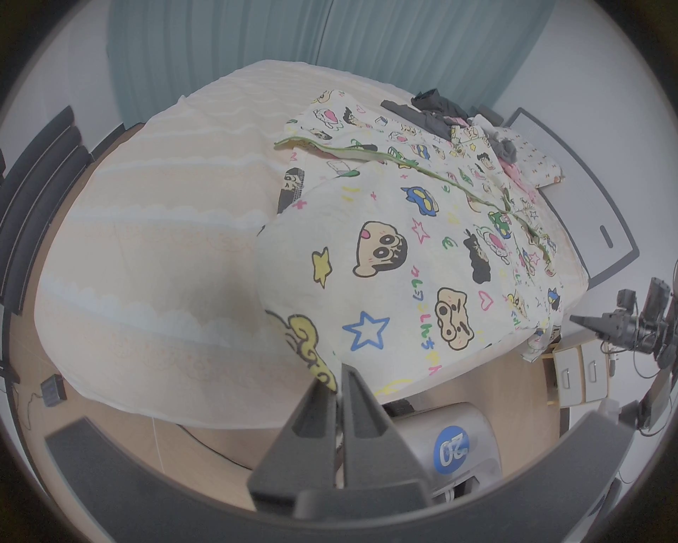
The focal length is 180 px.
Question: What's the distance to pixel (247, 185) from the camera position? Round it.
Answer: 14 centimetres

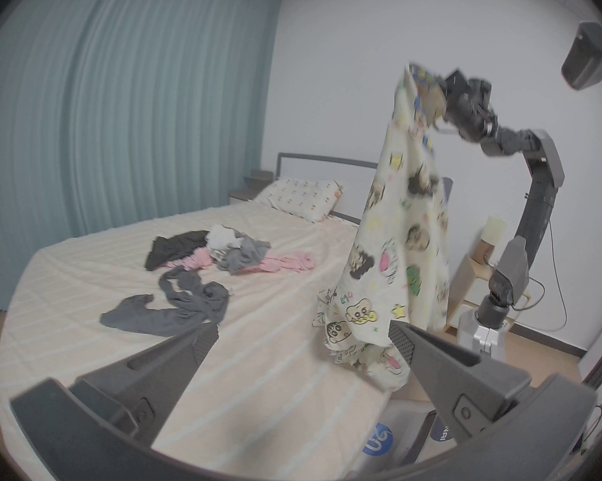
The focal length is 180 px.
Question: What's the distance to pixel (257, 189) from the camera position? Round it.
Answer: 184 centimetres

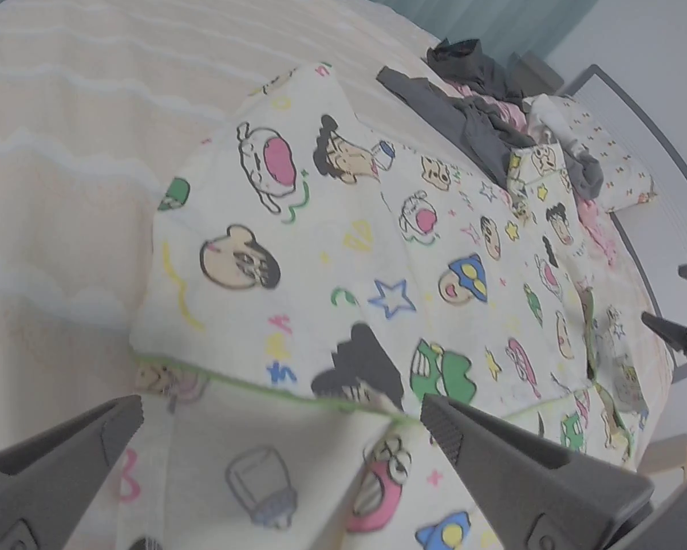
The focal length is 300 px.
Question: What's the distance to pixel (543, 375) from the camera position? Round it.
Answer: 23 centimetres

